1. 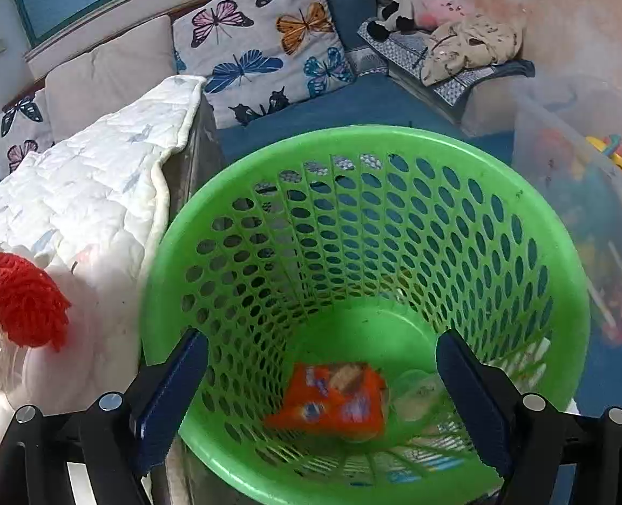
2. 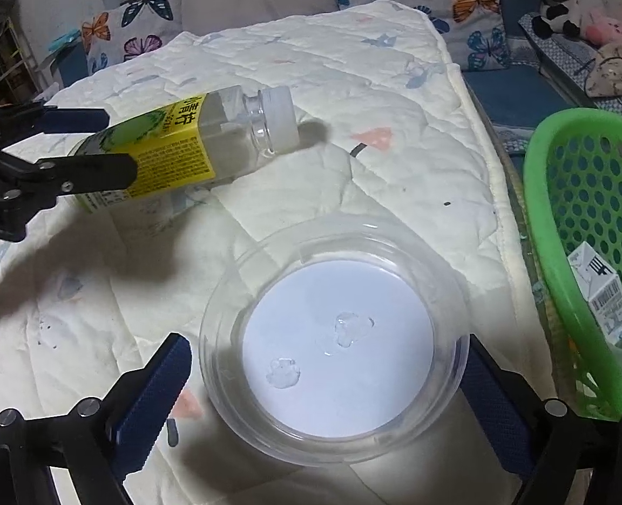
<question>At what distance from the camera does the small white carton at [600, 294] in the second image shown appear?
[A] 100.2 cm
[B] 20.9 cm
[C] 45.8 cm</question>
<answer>[B]</answer>
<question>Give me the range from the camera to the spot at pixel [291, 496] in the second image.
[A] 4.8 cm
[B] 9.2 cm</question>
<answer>[B]</answer>
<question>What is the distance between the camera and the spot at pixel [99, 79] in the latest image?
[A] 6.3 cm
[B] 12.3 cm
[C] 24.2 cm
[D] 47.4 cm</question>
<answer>[D]</answer>
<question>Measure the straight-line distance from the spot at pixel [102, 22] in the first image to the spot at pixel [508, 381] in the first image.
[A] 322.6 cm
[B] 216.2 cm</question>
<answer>[B]</answer>
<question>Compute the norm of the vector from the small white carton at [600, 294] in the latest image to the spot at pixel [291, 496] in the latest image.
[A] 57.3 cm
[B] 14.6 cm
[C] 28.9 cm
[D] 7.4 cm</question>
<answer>[C]</answer>
